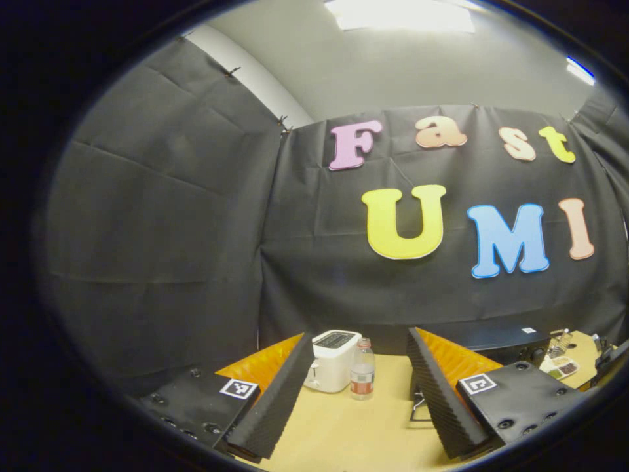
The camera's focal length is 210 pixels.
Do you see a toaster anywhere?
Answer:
yes
